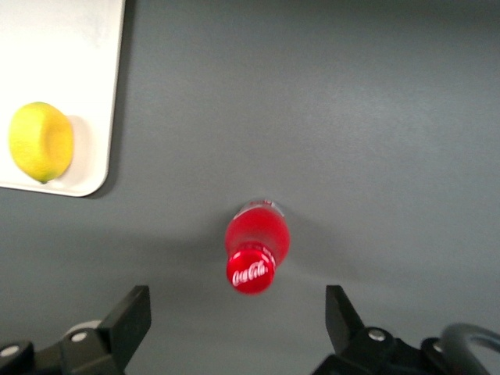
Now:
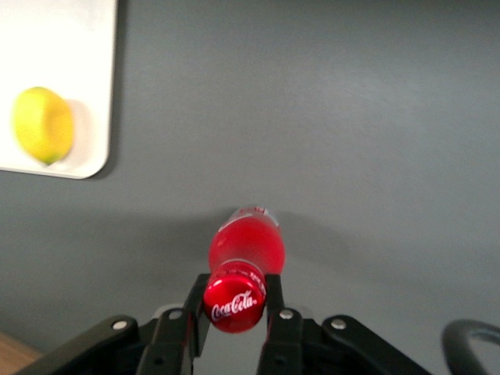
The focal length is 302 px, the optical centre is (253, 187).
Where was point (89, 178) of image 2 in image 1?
[88, 196]
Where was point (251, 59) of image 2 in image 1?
[258, 77]
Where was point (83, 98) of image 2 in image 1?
[84, 114]
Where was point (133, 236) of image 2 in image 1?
[131, 258]
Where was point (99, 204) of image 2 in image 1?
[96, 224]
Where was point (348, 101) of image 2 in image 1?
[358, 121]
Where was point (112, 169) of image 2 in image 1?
[112, 188]
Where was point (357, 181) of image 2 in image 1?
[367, 203]
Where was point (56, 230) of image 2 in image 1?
[50, 251]
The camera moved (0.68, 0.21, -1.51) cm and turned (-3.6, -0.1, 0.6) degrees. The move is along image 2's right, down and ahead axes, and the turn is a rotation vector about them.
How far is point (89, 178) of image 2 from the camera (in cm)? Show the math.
Match in image 1: (88, 196)
Lens distortion: small
With the camera's turn undone = (88, 196) rotated by (3.6, 0.1, -0.6) degrees = (89, 179)
Parallax in y = 179 - 178 = 1 px, too small to triangulate
Depth by eye ≈ 35.9 cm
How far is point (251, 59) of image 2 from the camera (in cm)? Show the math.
Match in image 1: (258, 77)
Lens distortion: small
With the camera's turn undone = (258, 77) rotated by (3.6, 0.1, -0.6) degrees = (257, 55)
Parallax in x = 257 - 251 = 6 px, too small to triangulate
Depth by eye ≈ 33.5 cm
